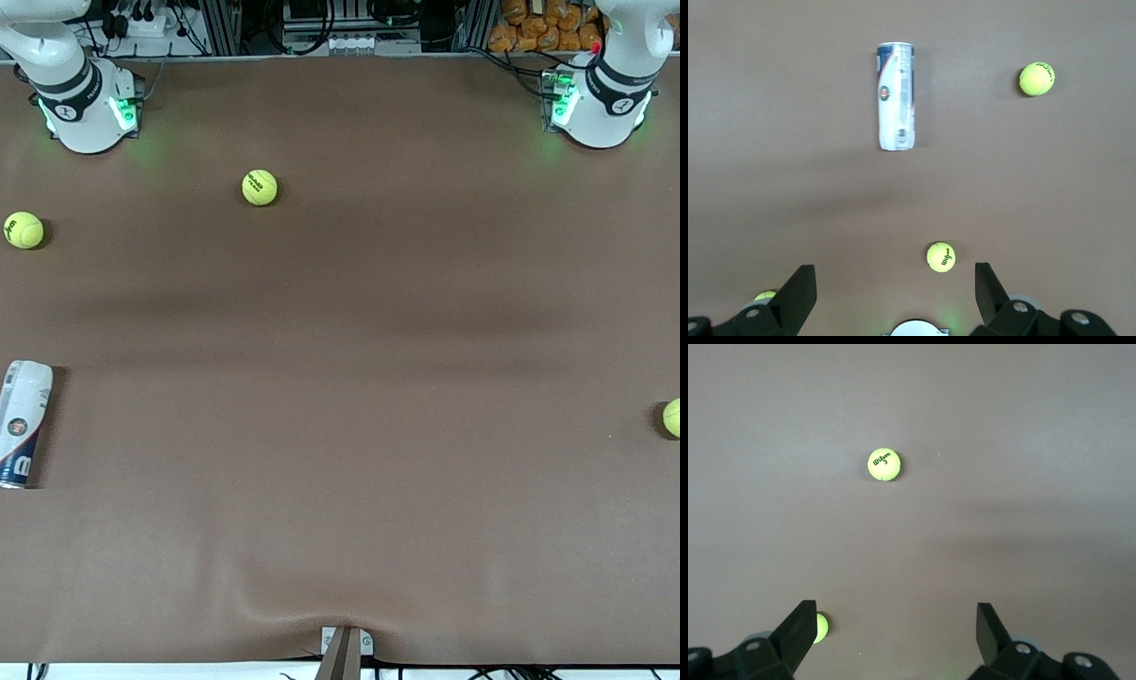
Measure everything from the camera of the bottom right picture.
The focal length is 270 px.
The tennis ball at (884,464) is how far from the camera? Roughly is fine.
55 centimeters
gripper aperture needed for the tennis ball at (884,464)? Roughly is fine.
7 centimeters
